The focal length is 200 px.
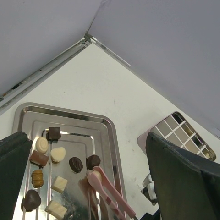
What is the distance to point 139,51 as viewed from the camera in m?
0.742

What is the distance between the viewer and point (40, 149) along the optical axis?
411 millimetres

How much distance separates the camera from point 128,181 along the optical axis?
19.12 inches

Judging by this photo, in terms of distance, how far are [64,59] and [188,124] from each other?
0.446 meters

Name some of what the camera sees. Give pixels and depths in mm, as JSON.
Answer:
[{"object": "steel tray", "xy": [36, 109], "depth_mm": 468}]

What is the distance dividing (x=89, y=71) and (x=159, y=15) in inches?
11.12

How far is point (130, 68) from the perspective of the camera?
772mm

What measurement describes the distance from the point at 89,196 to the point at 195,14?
22.90 inches

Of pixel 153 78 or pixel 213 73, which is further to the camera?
pixel 153 78

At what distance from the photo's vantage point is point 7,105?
0.458m

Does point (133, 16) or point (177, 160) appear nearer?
point (177, 160)

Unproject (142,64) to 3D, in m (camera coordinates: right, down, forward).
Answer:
(0.121, -0.172, 0.770)

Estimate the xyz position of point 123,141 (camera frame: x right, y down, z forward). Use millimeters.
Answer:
(36, 87, 548)

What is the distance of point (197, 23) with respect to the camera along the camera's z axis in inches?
24.34

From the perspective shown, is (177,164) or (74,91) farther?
(74,91)

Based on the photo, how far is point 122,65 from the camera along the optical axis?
29.75 inches

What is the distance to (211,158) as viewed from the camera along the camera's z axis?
2.007 feet

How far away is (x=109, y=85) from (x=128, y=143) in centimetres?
20.9
